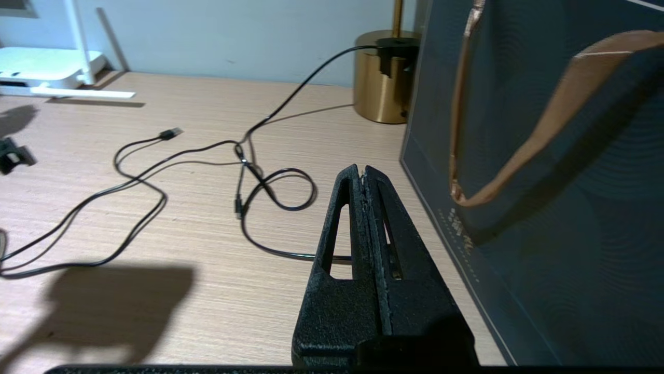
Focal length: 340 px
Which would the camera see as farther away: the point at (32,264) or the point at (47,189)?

the point at (47,189)

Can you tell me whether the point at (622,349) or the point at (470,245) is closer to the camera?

the point at (622,349)

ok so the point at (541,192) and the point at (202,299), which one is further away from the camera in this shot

the point at (202,299)

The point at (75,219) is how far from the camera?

39.4 cm

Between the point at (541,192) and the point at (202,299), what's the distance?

30.6 cm

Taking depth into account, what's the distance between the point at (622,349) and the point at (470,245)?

15.7 cm

